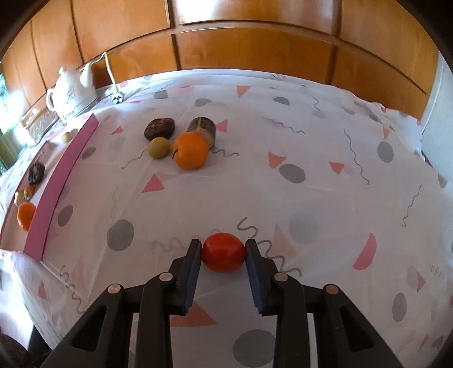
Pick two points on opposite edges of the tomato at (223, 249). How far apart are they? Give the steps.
Real size ≈ 2.8 cm
Edges: (223, 232), (223, 273)
Size in pixels = 273 − 232 = 41 px
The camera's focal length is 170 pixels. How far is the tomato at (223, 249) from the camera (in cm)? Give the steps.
Distance from the camera = focal length × real size / size in pixels = 170 × 2.8 / 41 = 11.6 cm
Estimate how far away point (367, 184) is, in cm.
16.2
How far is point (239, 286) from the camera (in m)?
0.114
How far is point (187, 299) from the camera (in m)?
0.067
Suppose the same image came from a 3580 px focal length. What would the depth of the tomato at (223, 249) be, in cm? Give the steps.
Distance from the camera = focal length × real size / size in pixels = 3580 × 2.8 / 41 = 244.5 cm
